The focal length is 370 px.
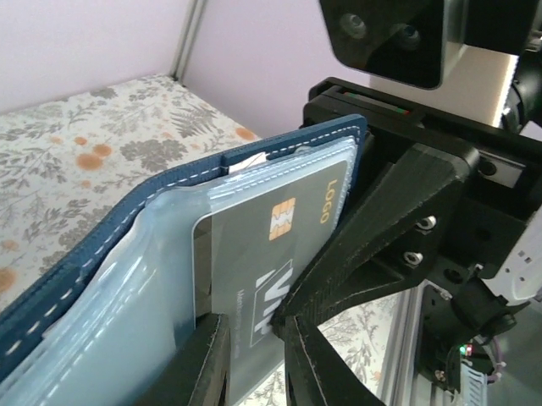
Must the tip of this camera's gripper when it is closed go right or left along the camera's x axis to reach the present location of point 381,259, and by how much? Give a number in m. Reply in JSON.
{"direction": "right", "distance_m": 0.049}

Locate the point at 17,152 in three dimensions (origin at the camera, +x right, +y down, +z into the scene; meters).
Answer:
(-0.379, -0.075, 0.523)

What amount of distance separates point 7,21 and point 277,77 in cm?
53.1

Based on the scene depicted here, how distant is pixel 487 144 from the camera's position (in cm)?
13.7

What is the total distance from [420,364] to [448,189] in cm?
52.7

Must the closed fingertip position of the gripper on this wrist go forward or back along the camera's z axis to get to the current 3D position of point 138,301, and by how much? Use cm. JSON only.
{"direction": "back", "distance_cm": 2.6}

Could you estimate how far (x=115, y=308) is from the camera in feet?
0.212

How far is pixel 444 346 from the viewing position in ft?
1.930

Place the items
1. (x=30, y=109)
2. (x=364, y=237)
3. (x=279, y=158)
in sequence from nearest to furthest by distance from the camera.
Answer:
(x=279, y=158)
(x=364, y=237)
(x=30, y=109)

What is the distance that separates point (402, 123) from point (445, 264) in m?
0.063

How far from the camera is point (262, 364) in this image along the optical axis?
0.126 metres

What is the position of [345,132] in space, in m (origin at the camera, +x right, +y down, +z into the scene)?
(0.023, -0.021, 0.112)

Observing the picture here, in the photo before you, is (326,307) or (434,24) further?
(326,307)

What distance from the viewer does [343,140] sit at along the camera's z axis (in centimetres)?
11.0

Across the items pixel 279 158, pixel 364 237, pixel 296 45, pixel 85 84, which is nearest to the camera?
pixel 279 158

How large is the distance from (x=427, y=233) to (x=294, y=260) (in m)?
0.057

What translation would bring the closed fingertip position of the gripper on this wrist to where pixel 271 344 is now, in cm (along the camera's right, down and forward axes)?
(0.3, 1.4, 3.0)

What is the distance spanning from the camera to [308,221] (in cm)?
10.9

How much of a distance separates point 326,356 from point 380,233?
0.062 meters

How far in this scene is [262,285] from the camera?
0.345ft

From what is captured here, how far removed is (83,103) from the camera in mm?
672

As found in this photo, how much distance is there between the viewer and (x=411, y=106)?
0.491ft

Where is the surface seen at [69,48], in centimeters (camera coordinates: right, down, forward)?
(-34.9, -26.8, 61.2)

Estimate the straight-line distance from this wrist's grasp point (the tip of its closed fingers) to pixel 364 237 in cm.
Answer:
4.9

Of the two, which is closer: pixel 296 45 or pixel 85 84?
pixel 85 84

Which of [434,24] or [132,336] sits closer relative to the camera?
[132,336]

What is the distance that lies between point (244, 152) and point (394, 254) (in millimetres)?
91
